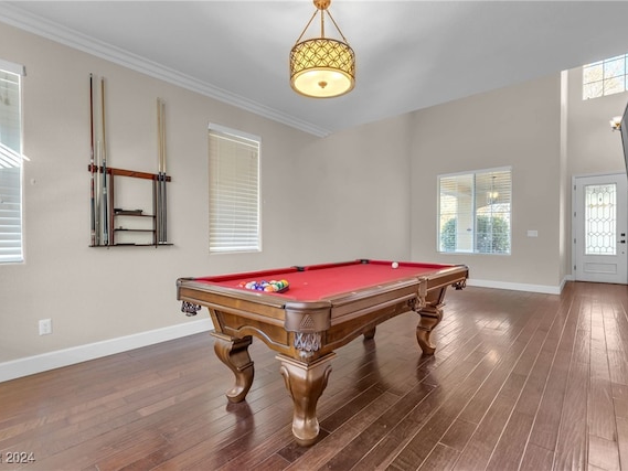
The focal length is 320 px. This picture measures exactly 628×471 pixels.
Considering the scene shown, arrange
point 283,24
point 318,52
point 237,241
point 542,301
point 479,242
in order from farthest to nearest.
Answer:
point 479,242, point 542,301, point 237,241, point 283,24, point 318,52

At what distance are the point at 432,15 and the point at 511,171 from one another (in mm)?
4706

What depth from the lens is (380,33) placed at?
99.1 inches

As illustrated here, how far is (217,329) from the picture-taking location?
6.59 feet

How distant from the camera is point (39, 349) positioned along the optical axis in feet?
8.32

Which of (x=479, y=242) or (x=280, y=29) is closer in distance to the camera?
(x=280, y=29)

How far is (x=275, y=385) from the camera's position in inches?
89.1

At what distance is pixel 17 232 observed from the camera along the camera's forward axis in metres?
2.48

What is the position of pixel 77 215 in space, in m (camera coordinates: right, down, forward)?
(-1.94, -0.16, 2.72)

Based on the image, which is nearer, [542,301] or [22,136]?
[22,136]

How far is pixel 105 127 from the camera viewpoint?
2849 millimetres

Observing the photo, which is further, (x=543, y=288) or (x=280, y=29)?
(x=543, y=288)

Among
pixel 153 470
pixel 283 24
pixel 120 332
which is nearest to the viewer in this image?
pixel 153 470

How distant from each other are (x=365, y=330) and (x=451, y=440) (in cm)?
68

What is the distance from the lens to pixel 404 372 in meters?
2.43

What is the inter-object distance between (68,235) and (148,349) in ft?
3.91

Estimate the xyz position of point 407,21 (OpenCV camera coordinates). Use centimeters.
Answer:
(70, -159, 236)

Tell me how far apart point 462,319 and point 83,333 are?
393 cm

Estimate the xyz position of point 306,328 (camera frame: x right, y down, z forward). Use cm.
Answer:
(-3, 39, 134)

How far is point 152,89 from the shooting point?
3164 mm

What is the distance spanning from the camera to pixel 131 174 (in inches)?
117

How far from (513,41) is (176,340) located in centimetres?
407

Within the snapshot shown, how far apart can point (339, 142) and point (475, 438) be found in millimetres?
4554
